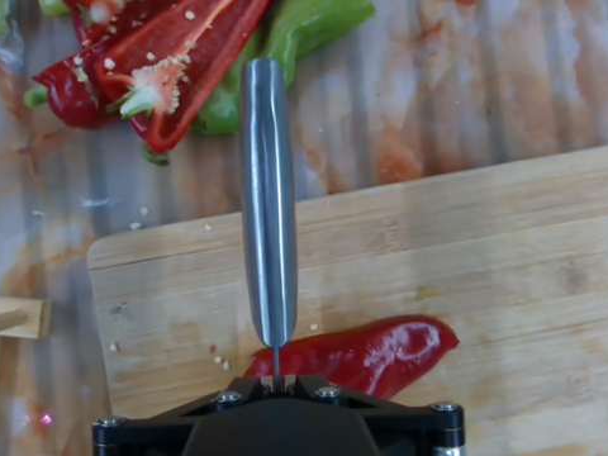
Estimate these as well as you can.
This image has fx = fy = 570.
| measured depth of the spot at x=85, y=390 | 33 centimeters |
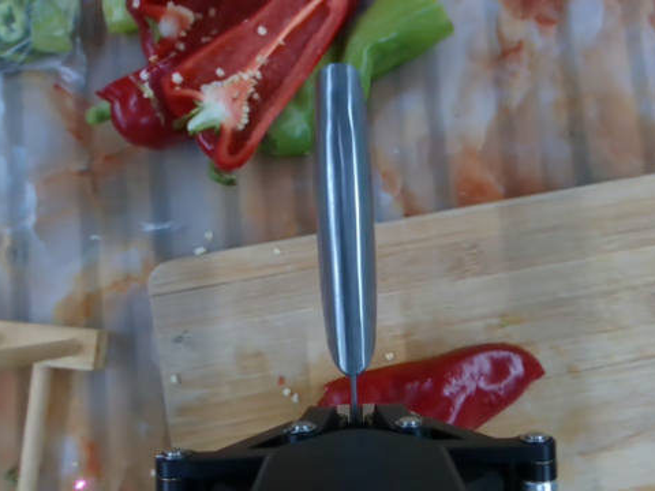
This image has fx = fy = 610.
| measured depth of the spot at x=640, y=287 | 32 centimeters |
